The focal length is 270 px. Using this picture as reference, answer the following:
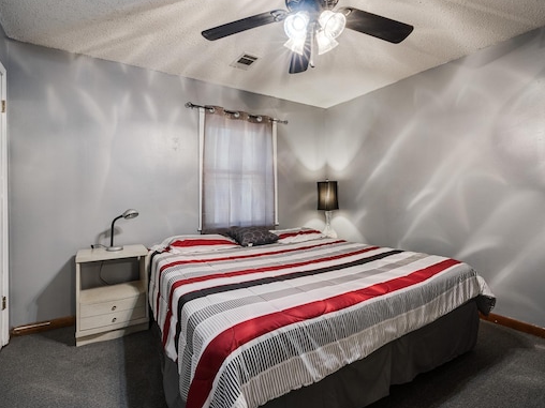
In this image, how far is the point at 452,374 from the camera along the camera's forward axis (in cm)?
175

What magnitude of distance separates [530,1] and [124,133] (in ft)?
11.2

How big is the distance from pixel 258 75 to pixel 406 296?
2566 millimetres

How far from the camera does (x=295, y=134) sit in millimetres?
3769

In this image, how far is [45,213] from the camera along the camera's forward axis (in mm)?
2311

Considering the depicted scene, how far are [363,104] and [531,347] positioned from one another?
2932 millimetres

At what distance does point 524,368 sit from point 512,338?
451 mm

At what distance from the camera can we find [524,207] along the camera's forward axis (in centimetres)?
226

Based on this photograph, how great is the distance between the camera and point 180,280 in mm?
1614

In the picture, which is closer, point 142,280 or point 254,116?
point 142,280

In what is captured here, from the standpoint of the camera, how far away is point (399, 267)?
1.87 metres

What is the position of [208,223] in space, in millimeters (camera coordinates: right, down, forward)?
(-731, 215, 3039)

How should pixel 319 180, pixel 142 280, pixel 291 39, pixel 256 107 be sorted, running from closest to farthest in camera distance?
pixel 291 39 < pixel 142 280 < pixel 256 107 < pixel 319 180

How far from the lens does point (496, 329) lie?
2317mm

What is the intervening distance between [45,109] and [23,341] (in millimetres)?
1922

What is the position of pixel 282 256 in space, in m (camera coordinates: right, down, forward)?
(0.08, 0.43, 2.22)

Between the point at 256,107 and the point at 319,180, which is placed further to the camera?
the point at 319,180

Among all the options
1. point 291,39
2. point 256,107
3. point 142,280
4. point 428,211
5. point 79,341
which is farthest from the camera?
point 256,107

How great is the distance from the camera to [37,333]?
224 centimetres

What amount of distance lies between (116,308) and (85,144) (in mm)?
1514

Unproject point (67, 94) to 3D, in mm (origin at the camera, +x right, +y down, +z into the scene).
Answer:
(-1865, -996, 2372)

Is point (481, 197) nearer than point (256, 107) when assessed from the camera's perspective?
Yes

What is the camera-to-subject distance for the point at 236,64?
104 inches
